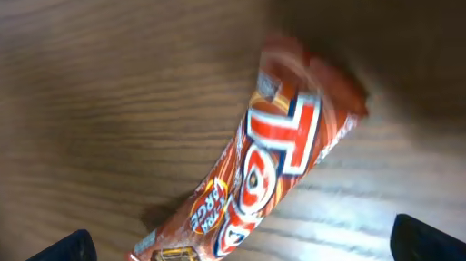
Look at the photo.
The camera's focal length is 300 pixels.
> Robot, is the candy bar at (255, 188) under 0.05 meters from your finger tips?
yep
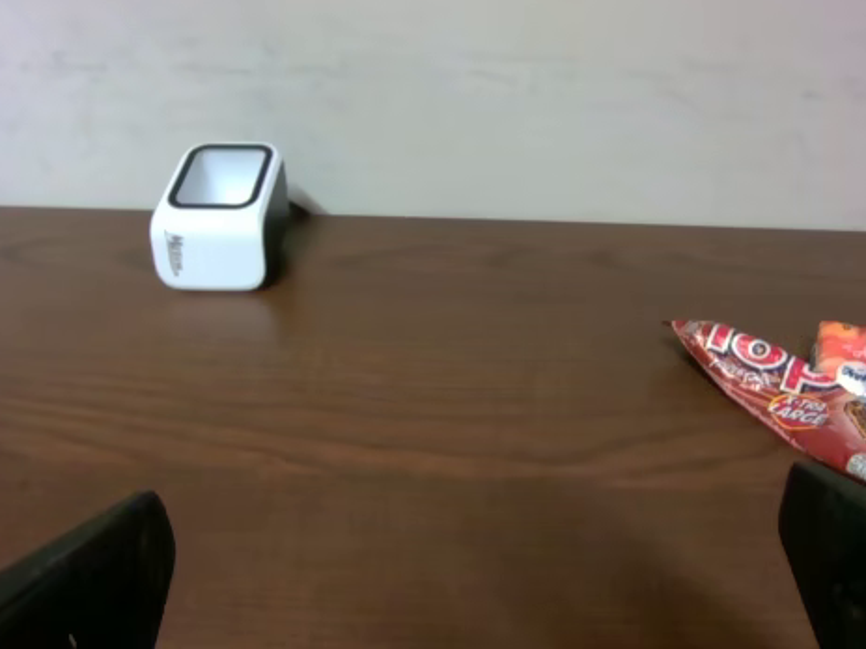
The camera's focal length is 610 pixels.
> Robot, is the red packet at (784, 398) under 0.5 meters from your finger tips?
yep
